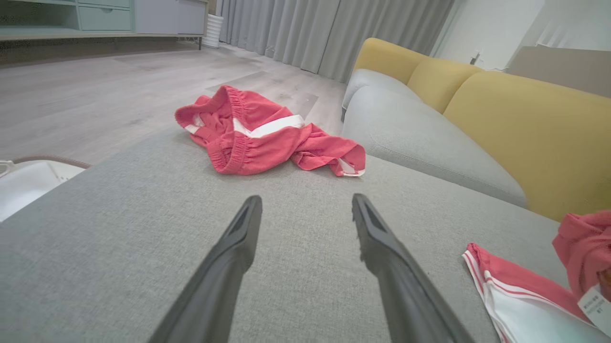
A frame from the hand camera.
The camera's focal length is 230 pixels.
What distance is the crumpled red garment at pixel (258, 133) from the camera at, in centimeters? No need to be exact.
31cm
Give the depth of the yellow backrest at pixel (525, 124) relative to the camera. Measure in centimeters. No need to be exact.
86cm
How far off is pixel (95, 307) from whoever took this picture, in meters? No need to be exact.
0.15m
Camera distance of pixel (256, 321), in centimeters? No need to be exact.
17cm
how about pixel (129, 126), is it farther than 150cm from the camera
No
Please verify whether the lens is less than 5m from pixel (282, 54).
Yes
